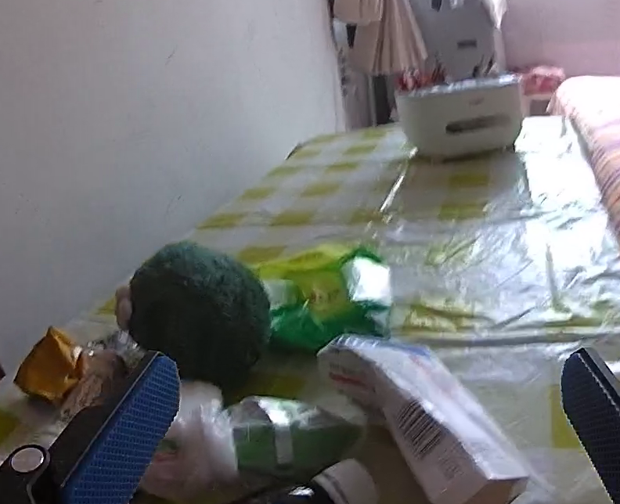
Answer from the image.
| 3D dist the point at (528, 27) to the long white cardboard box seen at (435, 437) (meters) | 2.633 |
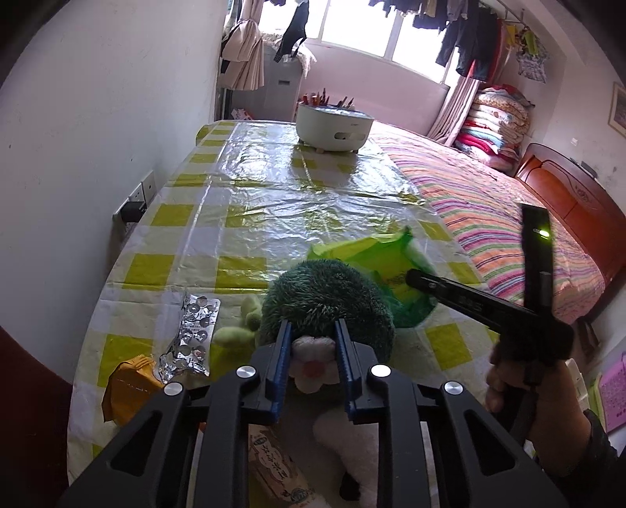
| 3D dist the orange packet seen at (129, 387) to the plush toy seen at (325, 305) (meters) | 0.150 |
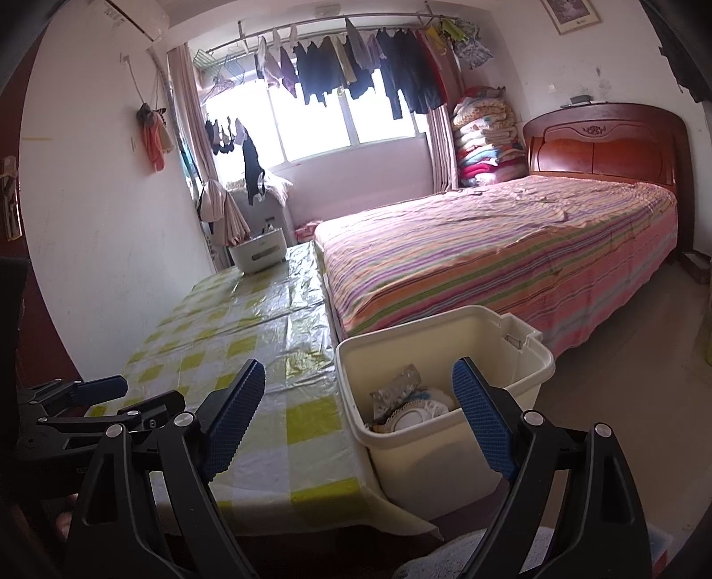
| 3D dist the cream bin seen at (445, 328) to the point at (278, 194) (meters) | 2.123 |
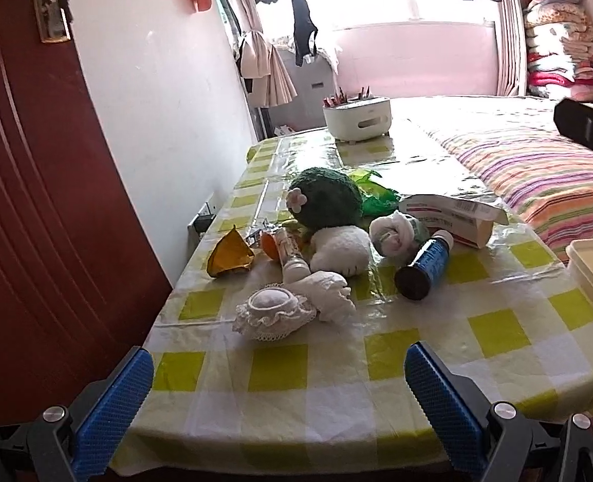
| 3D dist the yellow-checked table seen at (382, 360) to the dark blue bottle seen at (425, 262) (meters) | 0.111 |
